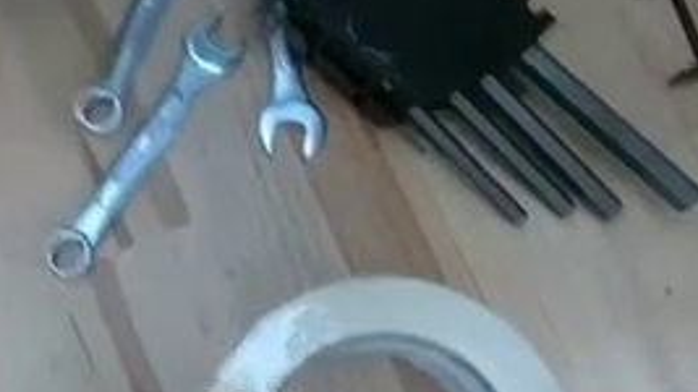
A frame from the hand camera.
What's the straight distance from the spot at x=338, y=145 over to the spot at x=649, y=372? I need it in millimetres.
Somewhere around 135 millimetres.
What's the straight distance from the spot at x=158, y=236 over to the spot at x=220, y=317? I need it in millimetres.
Somewhere around 37 millimetres.
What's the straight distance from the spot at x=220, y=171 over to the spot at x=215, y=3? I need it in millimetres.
Somewhere around 65 millimetres.
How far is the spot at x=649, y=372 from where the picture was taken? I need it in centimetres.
The camera is 31.7 centimetres from the spot at x=649, y=372.
